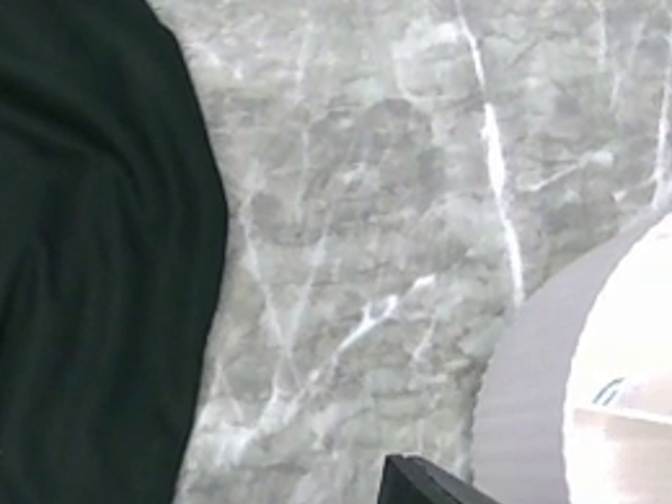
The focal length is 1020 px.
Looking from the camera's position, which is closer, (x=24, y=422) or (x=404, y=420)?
(x=24, y=422)

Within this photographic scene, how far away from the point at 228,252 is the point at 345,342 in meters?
0.05

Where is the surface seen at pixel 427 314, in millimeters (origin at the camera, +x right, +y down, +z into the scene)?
(30, 22, 360)

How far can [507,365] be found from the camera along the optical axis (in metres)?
0.33

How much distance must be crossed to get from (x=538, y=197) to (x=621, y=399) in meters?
0.12

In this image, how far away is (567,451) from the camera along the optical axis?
0.26 m

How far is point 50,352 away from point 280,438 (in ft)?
0.27

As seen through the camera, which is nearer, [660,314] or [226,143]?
[660,314]

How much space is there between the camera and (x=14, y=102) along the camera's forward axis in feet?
1.04

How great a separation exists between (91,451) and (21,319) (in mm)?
48

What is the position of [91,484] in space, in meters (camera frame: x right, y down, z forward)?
(-0.077, 0.074, 0.310)

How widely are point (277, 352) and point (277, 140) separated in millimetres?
74

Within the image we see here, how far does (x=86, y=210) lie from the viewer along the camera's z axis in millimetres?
320

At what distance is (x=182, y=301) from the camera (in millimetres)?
330

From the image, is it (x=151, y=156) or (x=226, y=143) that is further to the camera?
(x=226, y=143)

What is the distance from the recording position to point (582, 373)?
10.83 inches

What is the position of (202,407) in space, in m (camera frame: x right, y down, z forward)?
(-0.044, 0.052, 0.336)

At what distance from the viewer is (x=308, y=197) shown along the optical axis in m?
0.36

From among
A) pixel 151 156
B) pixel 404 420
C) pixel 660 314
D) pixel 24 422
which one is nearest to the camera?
pixel 660 314

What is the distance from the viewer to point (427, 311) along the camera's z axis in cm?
36.1

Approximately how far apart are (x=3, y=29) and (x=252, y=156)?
3.72 inches

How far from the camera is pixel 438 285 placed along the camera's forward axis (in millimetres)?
363

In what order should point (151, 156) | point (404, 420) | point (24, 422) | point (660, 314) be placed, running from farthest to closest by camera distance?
point (404, 420) > point (151, 156) > point (24, 422) > point (660, 314)
